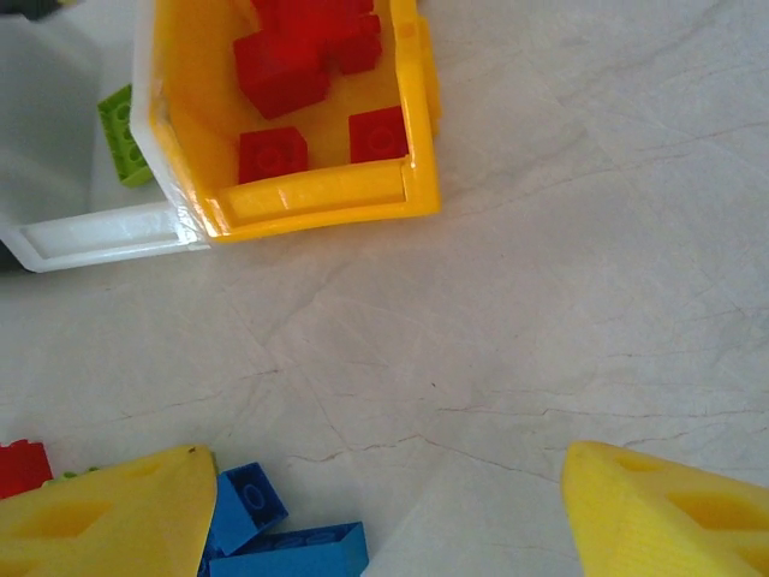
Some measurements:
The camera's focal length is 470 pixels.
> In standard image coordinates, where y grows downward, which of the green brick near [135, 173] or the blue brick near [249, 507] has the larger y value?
the blue brick
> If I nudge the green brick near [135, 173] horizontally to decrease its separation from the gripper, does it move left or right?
right
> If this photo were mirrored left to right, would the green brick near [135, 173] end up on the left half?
no
